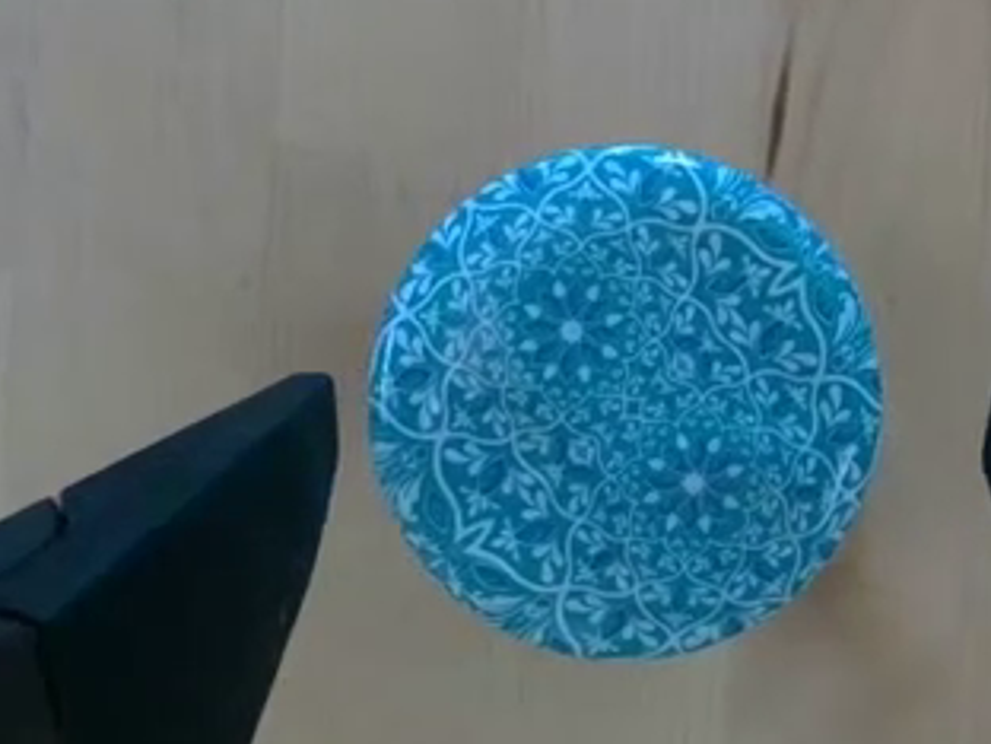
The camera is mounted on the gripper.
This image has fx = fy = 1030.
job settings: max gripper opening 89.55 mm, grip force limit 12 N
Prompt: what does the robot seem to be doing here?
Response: lining up to grasp something

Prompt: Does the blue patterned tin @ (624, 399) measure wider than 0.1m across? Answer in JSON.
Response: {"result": false}

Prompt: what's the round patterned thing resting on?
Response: a light wooden surface

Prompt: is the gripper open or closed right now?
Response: the gripper is open, with its fingers spread well apart.

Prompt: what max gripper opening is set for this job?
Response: 89.55 mm

